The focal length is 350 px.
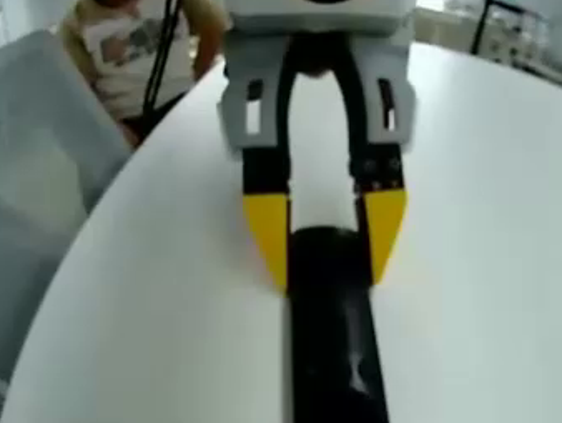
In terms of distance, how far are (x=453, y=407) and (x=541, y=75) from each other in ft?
9.538

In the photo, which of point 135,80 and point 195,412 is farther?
point 135,80

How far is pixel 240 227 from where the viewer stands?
216 millimetres

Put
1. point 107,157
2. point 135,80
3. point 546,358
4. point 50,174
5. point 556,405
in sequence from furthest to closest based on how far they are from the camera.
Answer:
point 135,80
point 107,157
point 50,174
point 546,358
point 556,405

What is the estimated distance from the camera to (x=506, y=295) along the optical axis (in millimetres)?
169

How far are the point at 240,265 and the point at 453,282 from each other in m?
0.120

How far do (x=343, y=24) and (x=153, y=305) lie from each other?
0.553 ft

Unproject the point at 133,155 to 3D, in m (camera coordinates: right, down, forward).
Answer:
(-0.134, -0.057, 0.301)

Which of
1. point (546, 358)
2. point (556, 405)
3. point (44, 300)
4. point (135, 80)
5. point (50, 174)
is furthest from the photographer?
point (135, 80)

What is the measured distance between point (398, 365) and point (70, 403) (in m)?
0.166

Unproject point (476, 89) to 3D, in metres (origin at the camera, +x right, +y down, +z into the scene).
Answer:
(0.268, -0.199, 0.440)

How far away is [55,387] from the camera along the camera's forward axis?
0.465 ft

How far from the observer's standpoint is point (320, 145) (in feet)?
0.949

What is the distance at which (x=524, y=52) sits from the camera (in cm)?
201.7

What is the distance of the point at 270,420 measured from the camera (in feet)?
0.419

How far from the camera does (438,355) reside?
0.145 m

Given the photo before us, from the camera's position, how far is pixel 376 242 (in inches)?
6.49

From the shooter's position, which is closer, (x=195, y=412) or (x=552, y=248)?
(x=195, y=412)

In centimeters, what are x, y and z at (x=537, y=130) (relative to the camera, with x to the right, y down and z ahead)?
(31.0, -12.7, 35.3)

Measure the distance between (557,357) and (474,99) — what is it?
0.369m

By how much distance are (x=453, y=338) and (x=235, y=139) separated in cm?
14.5

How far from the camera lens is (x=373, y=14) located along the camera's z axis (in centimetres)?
13.7

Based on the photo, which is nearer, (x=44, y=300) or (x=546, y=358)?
(x=546, y=358)
